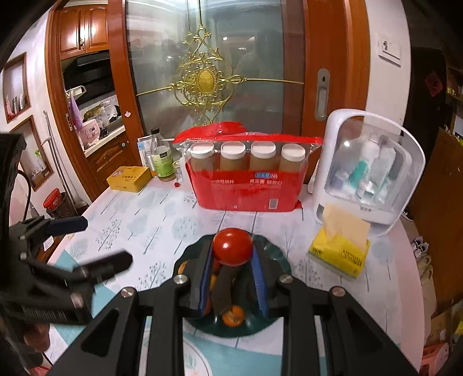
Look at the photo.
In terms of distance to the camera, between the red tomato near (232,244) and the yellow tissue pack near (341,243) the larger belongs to the yellow tissue pack.
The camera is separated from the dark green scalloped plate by 25.7 cm.
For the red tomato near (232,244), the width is 2.6 cm.
